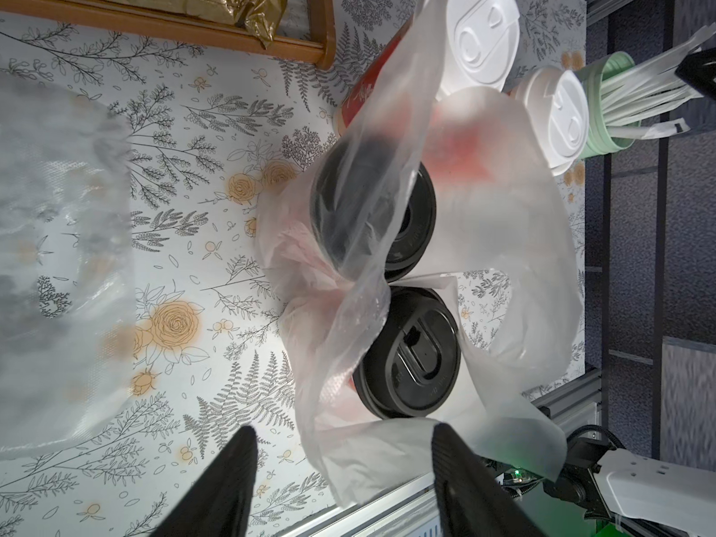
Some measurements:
Prompt: Which is further into the scene, the point at column 221, row 397 or the point at column 65, row 197?
Response: The point at column 221, row 397.

Prompt: Could you work out the distance between the point at column 221, row 397 and the point at column 102, row 54?
Response: ~0.311 m.

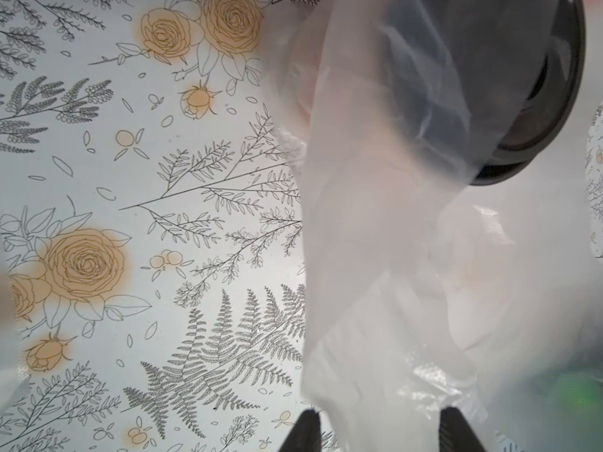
Prompt: Could you work out the distance between the point at column 208, row 181 and the point at column 116, row 302?
Response: ~0.094 m.

